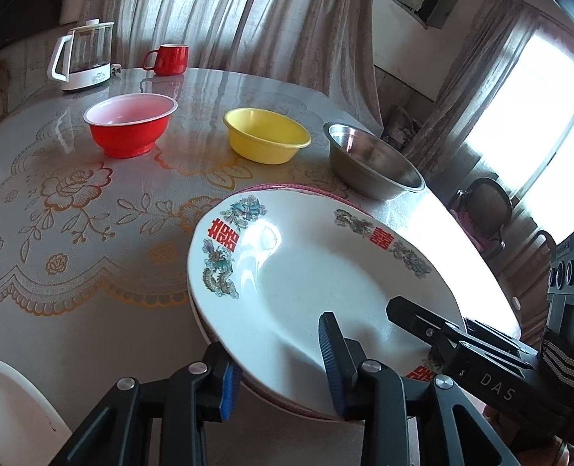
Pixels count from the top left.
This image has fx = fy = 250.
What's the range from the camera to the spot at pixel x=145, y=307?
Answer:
Approximately 13.9 centimetres.
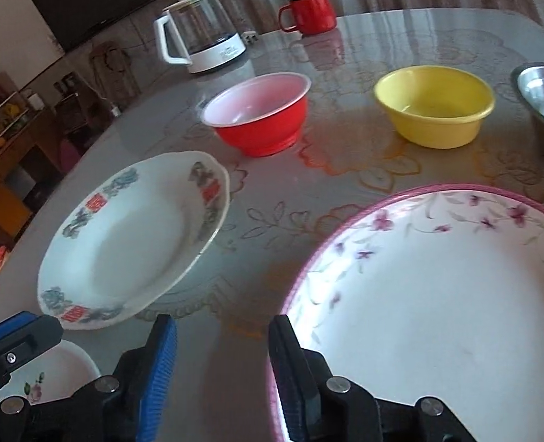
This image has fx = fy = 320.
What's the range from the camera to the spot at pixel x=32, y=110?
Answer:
Approximately 232.8 centimetres.
